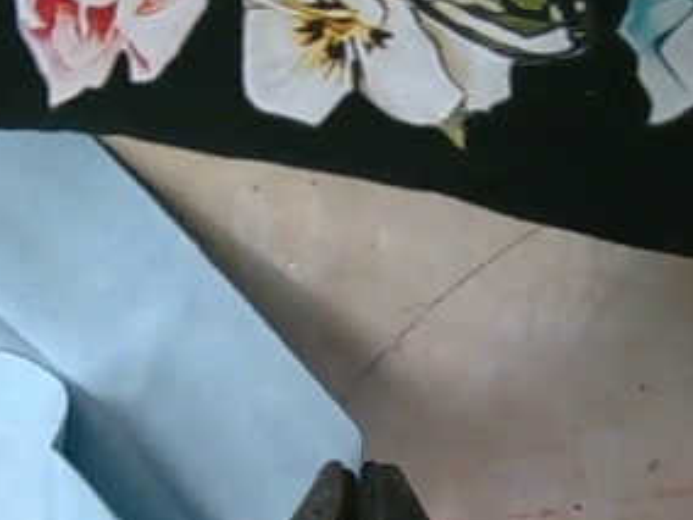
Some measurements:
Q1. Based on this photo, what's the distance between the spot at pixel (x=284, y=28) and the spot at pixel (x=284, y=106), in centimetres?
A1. 1.1 cm

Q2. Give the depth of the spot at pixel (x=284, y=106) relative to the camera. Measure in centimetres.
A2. 14.2 cm

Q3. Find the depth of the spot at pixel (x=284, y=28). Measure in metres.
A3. 0.143 m

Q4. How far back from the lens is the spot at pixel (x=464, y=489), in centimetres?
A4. 16.2 cm

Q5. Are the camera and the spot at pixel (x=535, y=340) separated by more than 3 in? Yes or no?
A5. yes

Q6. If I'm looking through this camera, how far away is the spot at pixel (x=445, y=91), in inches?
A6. 5.1 in

